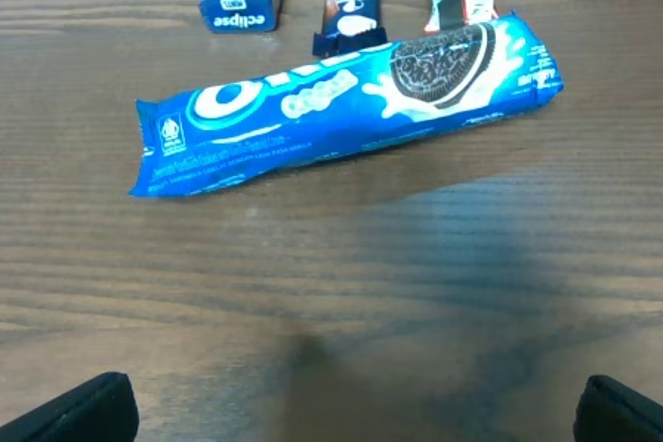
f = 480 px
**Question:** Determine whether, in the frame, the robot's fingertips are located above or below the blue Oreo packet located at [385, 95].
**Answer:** below

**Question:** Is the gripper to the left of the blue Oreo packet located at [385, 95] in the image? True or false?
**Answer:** true

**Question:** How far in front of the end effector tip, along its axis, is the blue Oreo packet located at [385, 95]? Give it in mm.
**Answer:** 126

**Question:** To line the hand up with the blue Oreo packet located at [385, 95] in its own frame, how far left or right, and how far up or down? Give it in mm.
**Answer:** 14 right; 36 up

